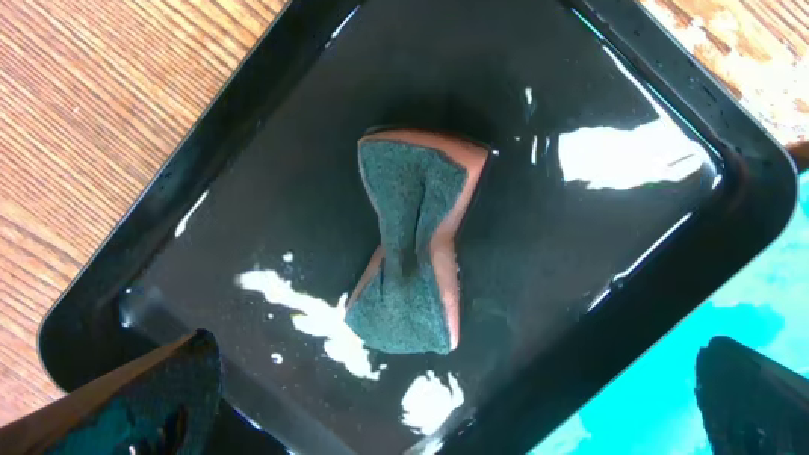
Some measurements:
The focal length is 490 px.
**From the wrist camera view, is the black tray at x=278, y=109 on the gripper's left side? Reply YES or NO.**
YES

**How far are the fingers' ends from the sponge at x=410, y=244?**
It measures 10.9 centimeters.

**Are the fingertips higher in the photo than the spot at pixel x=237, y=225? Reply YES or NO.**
NO.

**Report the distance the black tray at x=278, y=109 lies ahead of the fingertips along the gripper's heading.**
13.9 centimeters more.

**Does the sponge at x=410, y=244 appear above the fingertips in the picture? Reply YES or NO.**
YES.

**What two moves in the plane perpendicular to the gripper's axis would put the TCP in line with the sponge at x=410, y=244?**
You'd move 2.0 centimeters to the left and 3.9 centimeters down.

